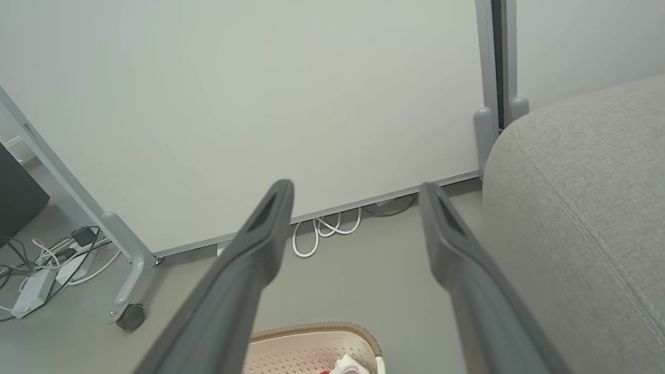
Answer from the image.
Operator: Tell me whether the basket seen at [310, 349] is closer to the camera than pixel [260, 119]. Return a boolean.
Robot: true
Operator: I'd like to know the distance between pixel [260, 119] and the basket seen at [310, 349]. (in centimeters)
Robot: 44.8 centimeters
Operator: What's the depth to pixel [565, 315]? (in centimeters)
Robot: 25.4 centimeters
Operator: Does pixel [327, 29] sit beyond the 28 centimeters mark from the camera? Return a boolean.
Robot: true
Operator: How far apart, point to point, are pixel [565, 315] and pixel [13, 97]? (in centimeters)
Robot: 99.4 centimeters
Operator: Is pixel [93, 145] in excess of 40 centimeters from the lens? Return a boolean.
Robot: true
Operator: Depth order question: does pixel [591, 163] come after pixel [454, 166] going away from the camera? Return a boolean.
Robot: false
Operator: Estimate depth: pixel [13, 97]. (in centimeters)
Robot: 66.7 centimeters
